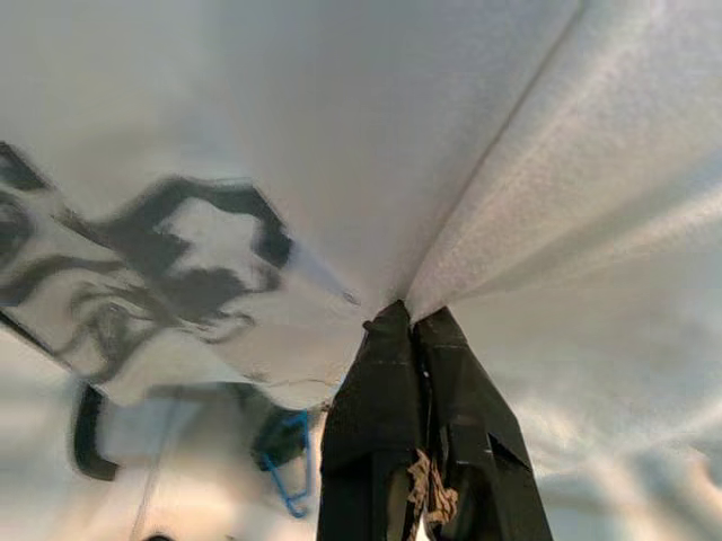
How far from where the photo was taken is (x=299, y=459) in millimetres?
711

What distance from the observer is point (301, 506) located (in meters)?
0.687

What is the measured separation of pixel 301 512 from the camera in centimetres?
68.5

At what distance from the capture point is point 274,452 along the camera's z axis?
2.209ft

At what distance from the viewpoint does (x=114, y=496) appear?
68.0 centimetres

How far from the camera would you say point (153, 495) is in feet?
2.252

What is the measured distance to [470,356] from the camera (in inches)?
3.08

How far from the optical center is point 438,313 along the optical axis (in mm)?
84

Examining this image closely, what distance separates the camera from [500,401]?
0.074 metres
